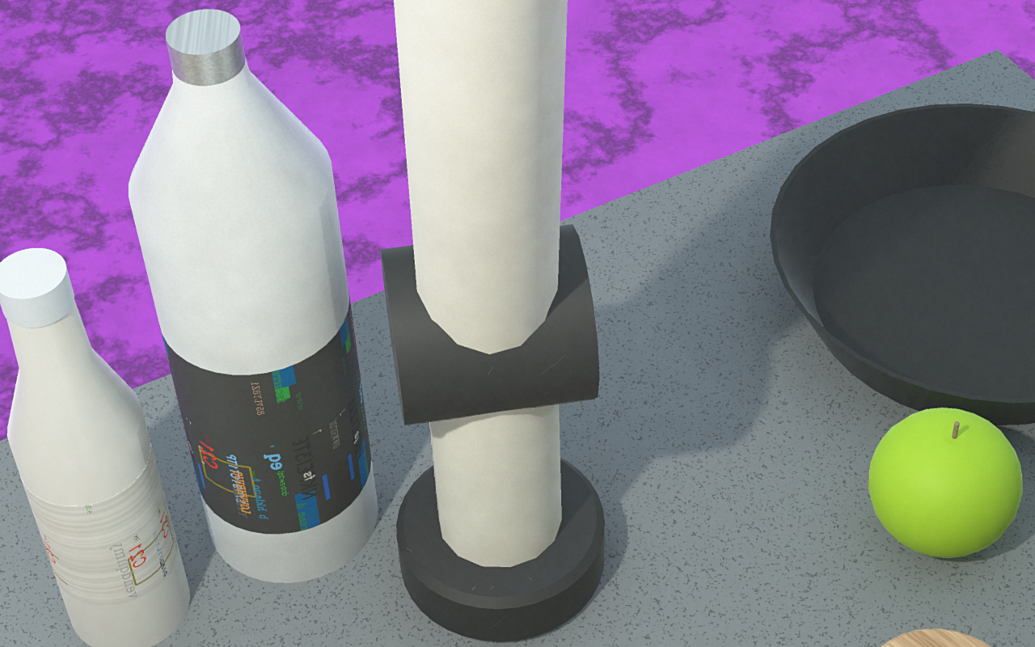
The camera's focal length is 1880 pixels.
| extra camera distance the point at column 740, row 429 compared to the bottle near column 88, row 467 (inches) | 7 |
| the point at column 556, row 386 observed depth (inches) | 32 |
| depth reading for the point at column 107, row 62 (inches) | 109 |
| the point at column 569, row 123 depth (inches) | 104 |
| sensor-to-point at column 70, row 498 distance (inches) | 33 |
